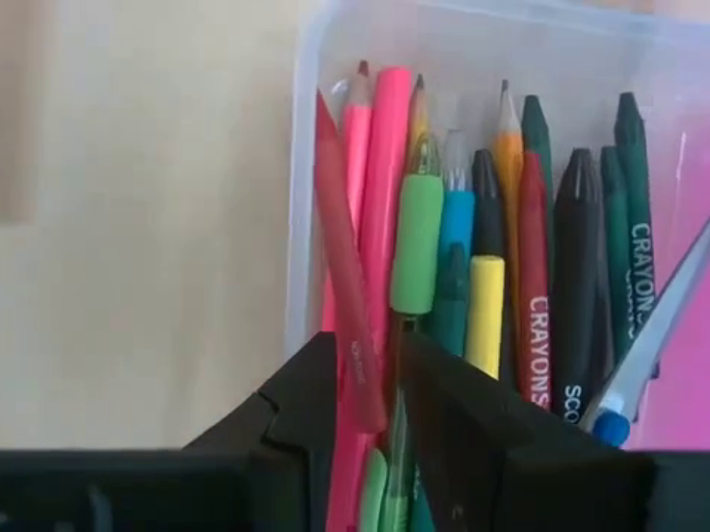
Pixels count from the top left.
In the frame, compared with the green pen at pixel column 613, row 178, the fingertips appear lower.
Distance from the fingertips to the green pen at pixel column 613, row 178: 8.5 cm.
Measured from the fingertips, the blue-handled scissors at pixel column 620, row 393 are 7.0 cm away.
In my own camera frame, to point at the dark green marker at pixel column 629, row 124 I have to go up.
